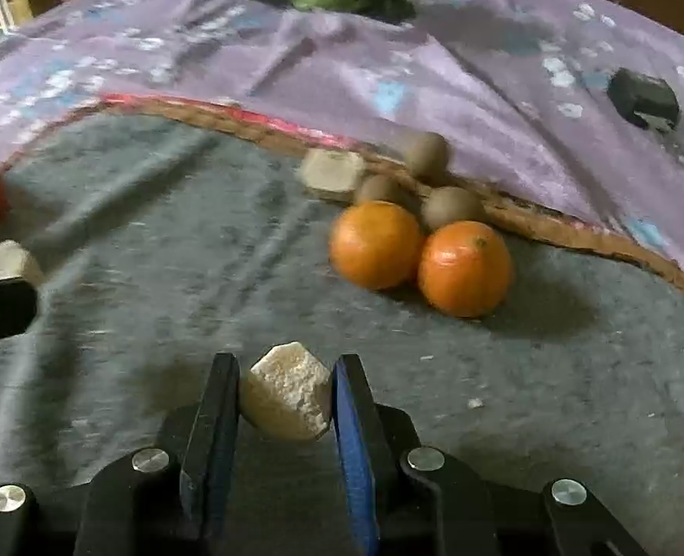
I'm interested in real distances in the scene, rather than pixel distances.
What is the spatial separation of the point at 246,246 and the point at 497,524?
0.156 m

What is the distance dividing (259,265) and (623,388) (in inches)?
6.11

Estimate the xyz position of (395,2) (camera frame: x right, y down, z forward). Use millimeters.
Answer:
(56, -245, 374)

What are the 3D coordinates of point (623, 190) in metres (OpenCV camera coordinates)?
(0.164, -0.046, 0.235)

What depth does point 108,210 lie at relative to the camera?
209mm

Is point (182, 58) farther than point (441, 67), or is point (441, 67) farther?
point (182, 58)

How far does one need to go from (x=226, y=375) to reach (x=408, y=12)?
383 mm

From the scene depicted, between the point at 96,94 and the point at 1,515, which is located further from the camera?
the point at 96,94

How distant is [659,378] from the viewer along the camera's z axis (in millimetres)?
156

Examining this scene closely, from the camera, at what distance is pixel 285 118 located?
0.837 feet

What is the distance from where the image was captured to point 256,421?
110mm

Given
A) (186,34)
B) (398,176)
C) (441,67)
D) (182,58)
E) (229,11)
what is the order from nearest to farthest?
1. (398,176)
2. (441,67)
3. (182,58)
4. (186,34)
5. (229,11)

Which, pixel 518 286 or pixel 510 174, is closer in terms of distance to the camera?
pixel 518 286

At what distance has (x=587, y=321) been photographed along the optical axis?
0.175 metres

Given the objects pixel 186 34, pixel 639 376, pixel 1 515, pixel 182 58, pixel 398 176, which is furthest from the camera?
pixel 186 34

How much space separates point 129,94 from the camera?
293 millimetres

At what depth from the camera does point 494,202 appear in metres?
0.210

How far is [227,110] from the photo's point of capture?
0.832 feet

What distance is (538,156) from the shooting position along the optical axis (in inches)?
8.62

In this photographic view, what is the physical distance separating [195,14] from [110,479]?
0.448 meters

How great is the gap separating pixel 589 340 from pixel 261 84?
0.247 metres

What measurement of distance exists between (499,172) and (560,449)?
0.140 metres

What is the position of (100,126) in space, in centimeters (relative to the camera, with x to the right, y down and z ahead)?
(-14.6, -9.2, 25.0)
